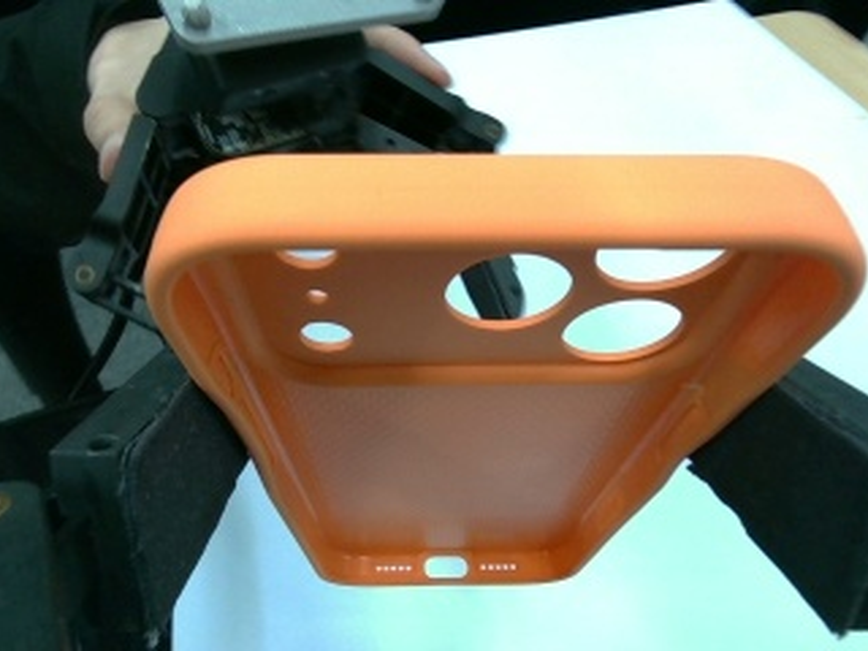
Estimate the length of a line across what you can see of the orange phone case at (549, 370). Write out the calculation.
Actual span: about 7.0 cm
Edge pixels: (188, 370), (785, 370)
Span in pixels = 785 - 188 = 597 px
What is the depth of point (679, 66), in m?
0.484
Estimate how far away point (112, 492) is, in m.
0.062
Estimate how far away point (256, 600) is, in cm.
24.4
